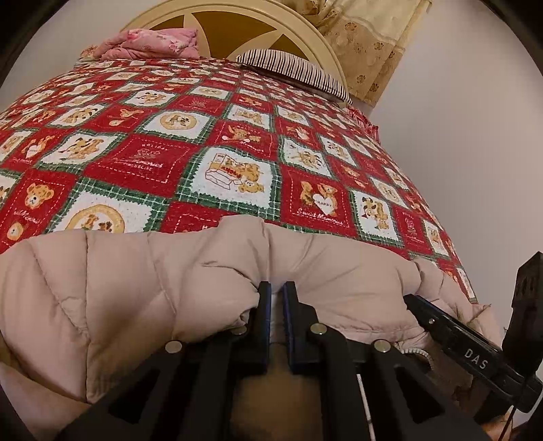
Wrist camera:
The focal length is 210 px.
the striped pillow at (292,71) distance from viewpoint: 0.791 m.
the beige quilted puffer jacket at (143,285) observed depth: 0.091 m.
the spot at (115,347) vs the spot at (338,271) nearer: The spot at (115,347).
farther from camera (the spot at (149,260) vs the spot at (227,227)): The spot at (227,227).
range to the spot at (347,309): 0.120 m.
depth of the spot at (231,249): 0.116 m.
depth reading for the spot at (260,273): 0.121 m.
